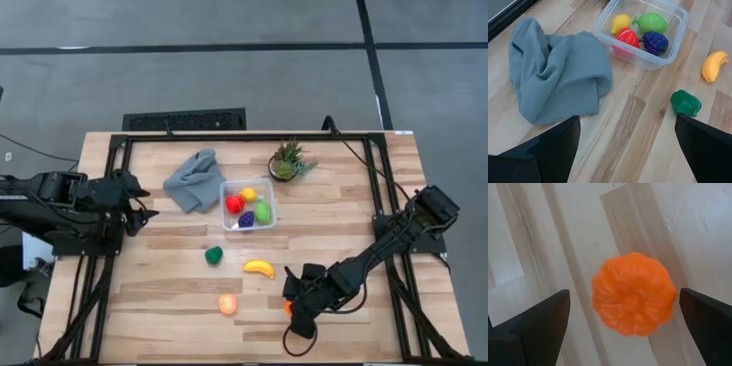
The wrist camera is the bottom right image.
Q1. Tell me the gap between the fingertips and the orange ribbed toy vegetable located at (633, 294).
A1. 6 mm

